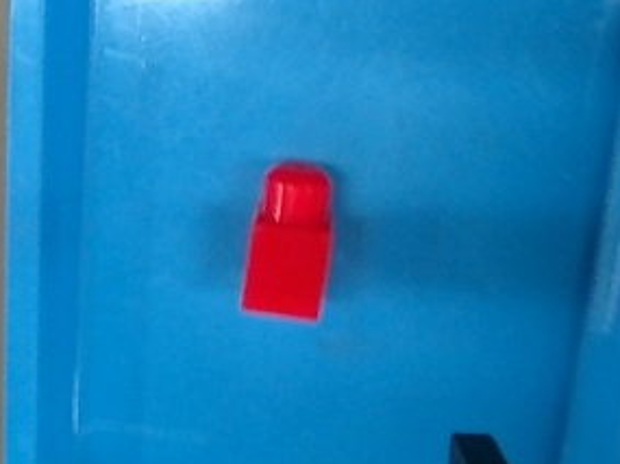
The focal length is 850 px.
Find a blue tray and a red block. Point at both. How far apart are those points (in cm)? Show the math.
Blue tray: pixel (40, 177), depth ~ 32.9 cm
Red block: pixel (290, 245), depth ~ 32.3 cm
Offset across the image ~ 10.1 cm
Depth offset = 32.9 - 32.3 = 0.6 cm
Straight-line distance = sqrt(offset across the image**2 + depth offset**2) = sqrt(10.1**2 + 0.6**2) = 10.1 cm
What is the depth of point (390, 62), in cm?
33.5
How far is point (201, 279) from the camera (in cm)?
36.1
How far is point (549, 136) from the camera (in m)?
0.337
